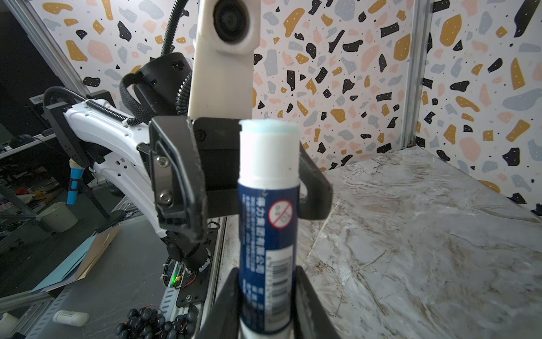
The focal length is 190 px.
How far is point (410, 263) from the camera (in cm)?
38.6
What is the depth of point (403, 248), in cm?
41.4
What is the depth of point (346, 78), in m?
0.631
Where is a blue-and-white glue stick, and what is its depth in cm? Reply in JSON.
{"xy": [268, 181], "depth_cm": 6.2}
